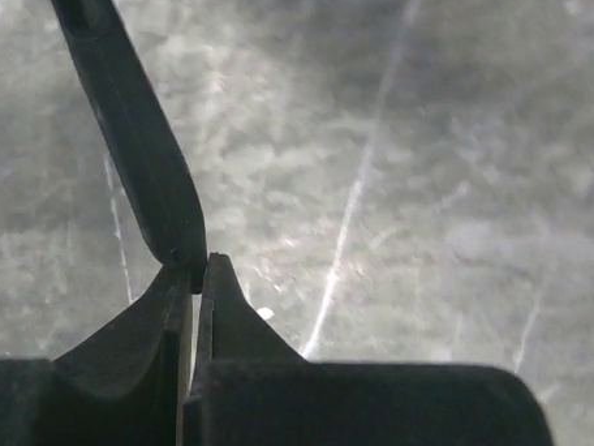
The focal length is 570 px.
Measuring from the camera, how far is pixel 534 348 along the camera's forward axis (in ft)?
0.733

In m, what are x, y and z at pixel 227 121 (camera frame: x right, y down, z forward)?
(-0.032, -0.046, 0.251)

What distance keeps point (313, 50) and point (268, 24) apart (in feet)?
0.074

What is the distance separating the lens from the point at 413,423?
0.033m

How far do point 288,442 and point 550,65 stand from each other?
19.5cm

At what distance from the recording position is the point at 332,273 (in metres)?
0.250

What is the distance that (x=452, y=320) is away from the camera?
23.3cm

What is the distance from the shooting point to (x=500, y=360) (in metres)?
0.230

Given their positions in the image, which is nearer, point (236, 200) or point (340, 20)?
point (340, 20)

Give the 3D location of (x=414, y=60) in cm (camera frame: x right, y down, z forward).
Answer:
(4.3, -6.0, 21.2)

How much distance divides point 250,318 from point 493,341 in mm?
157

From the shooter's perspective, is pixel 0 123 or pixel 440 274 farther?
pixel 0 123

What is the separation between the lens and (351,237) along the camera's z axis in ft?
0.793

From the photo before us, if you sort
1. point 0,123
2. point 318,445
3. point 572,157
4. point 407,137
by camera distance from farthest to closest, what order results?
point 0,123 → point 407,137 → point 572,157 → point 318,445

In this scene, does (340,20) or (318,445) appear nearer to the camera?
(318,445)

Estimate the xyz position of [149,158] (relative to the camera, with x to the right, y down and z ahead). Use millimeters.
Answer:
(-37, -16, 137)

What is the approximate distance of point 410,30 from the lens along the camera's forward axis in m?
0.210

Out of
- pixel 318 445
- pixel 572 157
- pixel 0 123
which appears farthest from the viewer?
pixel 0 123

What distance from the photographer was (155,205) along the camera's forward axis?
0.138 m

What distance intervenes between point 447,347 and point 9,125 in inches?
10.35

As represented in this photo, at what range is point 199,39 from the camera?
246mm

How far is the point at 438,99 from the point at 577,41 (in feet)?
0.152
